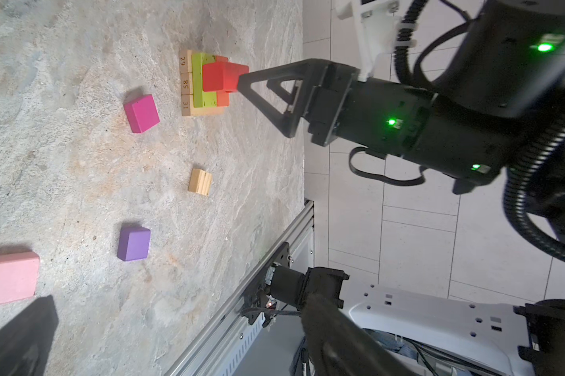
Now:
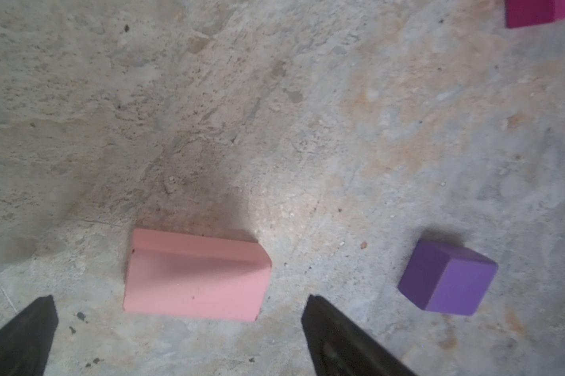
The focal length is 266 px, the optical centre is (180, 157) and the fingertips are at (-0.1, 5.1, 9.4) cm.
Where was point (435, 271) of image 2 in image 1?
[125, 240]
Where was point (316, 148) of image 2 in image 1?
[58, 191]
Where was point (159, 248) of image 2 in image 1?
out of view
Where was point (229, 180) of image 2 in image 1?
[8, 217]
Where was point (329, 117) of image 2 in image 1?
[63, 175]
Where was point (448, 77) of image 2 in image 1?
[115, 152]
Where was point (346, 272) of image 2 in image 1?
[88, 255]
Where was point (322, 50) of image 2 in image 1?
[53, 144]
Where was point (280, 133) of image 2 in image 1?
[37, 186]
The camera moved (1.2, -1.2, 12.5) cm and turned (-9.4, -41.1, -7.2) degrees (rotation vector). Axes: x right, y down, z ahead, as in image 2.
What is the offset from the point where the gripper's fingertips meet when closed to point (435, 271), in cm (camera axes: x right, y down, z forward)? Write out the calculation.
In image 1: (125, 240)
Lens distortion: small
Corrected for the turn = (125, 240) rotated by (9.4, 41.1, 7.2) degrees = (319, 204)
Disparity in x = 319 - 435 = -116 px
Pixels from centre = 319 - 180 = 139 px
Depth = (focal length * move right - pixels from centre * move ahead) / disparity = (266 * 1.2 - 139 * 12.5) / (-116) = (319.2 - 1737.5) / (-116) = -1418.3 / (-116) = 12.2 cm
Right of the camera ~ 11.8 cm
Down from the camera ~ 4.9 cm
From the fingertips = (right, down, depth) - fingertips = (11.8, 4.9, 12.2) - (-0.1, 5.1, 9.4) = (11.9, -0.2, 2.8) cm
Is that point where the fingertips would close? no
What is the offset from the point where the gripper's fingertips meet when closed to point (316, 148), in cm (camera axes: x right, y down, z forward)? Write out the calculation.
In image 1: (58, 191)
Lens distortion: small
Corrected for the turn = (58, 191) rotated by (9.4, 41.1, 7.2) degrees = (258, 142)
Disparity in x = 258 - 316 = -58 px
Pixels from centre = 258 - 180 = 78 px
Depth = (focal length * move right - pixels from centre * move ahead) / disparity = (266 * 1.2 - 78 * 12.5) / (-58) = (319.2 - 975) / (-58) = -655.8 / (-58) = 11.3 cm
Right of the camera = (x - centre x) * depth / focal length = (316 - 180) * 11.3 / 266 = 5.8 cm
Down from the camera = (y - centre y) * depth / focal length = (148 - 157) * 11.3 / 266 = -0.4 cm
From the fingertips = (right, down, depth) - fingertips = (5.8, -0.4, 11.3) - (-0.1, 5.1, 9.4) = (5.9, -5.5, 1.9) cm
Is that point where the fingertips would close? no
